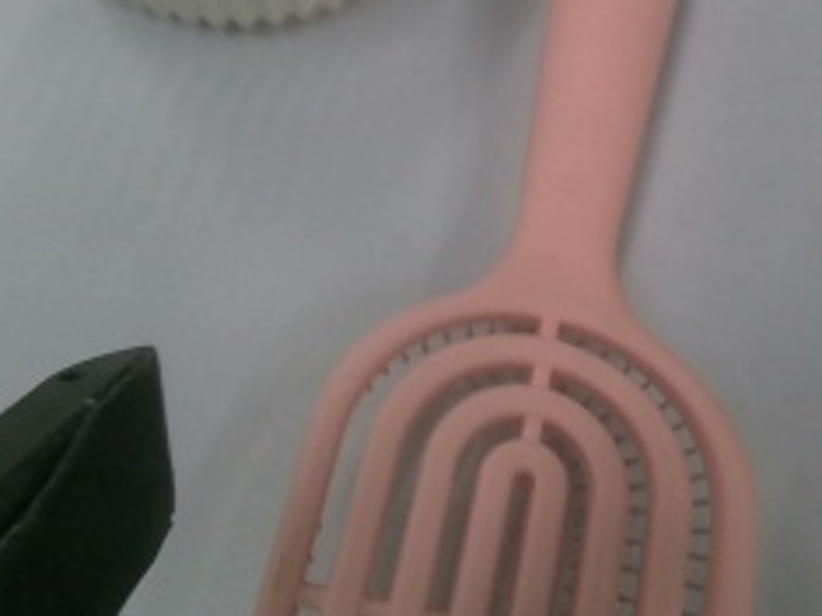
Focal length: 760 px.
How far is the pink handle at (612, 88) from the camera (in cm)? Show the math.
Real size: about 2.3 cm
Opposite edges: (543, 73), (653, 98)
Apparent size = sqrt((653 - 543)^2 + (98 - 73)^2) = 113 px
Depth = focal length * real size / apparent size = 760 * 2.3 / 113 = 15.5 cm
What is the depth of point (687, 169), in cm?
17.4
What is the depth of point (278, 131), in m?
0.18
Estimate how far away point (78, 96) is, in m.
0.19
